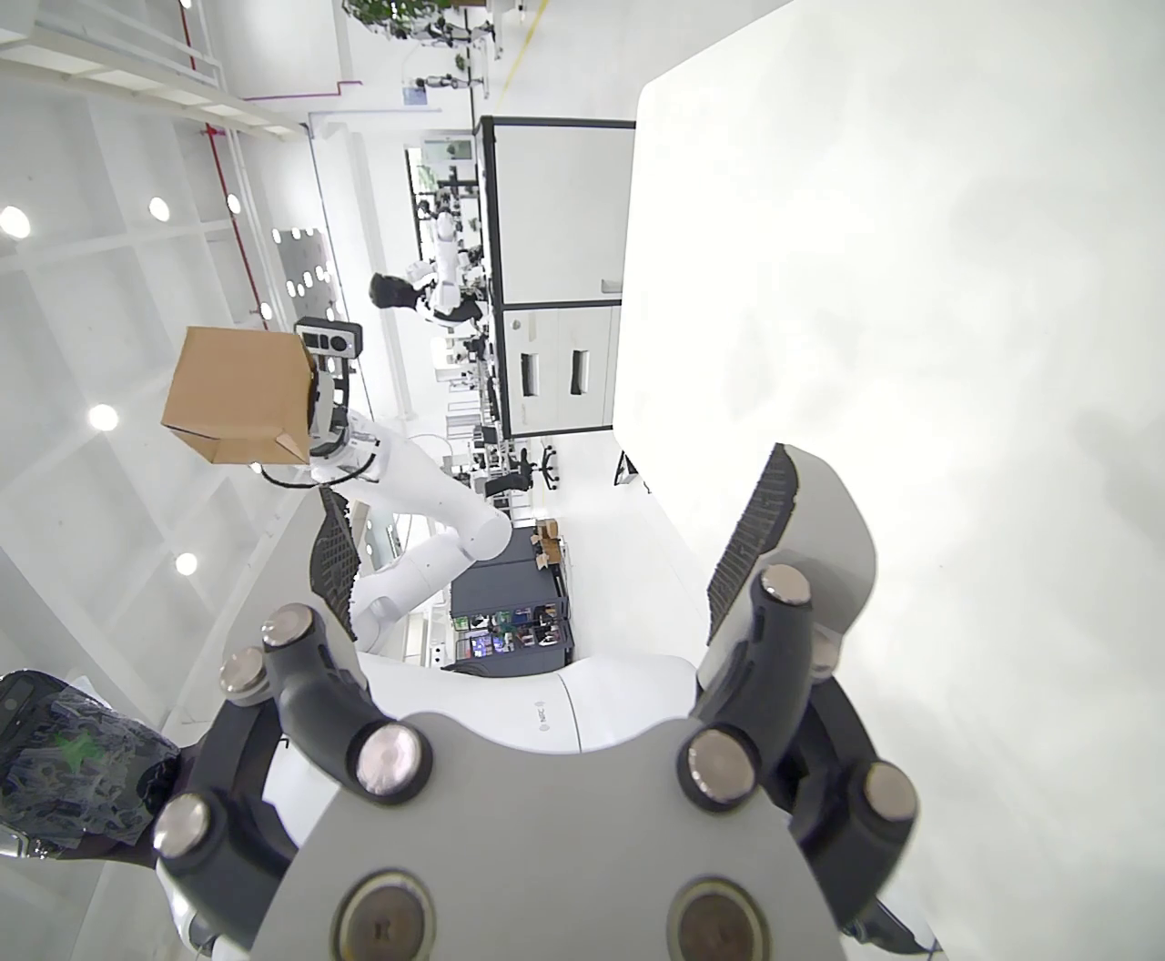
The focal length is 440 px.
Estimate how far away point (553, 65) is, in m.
3.29
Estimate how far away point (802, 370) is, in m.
0.38
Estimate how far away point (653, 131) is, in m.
0.60
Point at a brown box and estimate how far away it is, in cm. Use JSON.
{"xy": [240, 389], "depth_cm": 30.3}
